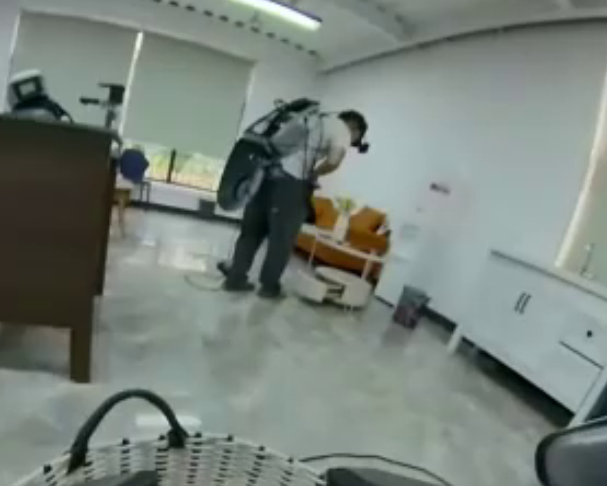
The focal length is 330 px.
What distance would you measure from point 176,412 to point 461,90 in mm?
3685

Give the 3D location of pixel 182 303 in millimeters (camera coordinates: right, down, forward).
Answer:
(-647, 315, 1700)

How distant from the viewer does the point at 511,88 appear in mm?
2794

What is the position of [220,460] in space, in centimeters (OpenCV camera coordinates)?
(-9.5, 26.3, 33.9)

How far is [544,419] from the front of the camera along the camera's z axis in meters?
1.650

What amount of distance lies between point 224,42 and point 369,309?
429.0cm

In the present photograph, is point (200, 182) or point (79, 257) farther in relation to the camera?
point (200, 182)

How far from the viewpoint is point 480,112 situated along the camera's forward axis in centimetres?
303.2

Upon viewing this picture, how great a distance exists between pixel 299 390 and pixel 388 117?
3.632m

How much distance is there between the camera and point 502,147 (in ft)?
9.252

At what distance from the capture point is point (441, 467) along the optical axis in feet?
3.260

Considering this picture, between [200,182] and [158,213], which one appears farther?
[200,182]

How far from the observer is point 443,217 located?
3.008m

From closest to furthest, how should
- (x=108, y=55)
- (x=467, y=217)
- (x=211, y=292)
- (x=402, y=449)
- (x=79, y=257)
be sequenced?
(x=79, y=257) < (x=402, y=449) < (x=211, y=292) < (x=467, y=217) < (x=108, y=55)

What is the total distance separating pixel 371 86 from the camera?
4.343m

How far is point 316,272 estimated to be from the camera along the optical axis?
2.572m

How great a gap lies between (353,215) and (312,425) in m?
3.182

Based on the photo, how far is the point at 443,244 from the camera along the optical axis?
310.2cm

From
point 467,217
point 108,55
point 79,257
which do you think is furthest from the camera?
point 108,55

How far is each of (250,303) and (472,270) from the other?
78.58 inches

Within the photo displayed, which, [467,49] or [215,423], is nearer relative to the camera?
[215,423]

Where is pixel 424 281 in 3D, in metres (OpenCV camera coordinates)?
(1.129, 0.332, 3.112)

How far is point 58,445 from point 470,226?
10.612 ft
